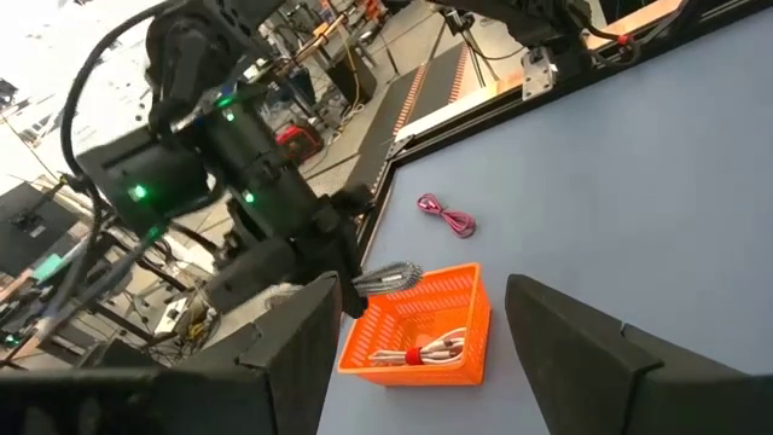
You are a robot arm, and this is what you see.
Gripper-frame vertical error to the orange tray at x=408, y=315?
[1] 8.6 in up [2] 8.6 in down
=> [2] 8.6 in down
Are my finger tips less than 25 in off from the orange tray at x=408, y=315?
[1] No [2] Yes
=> [2] Yes
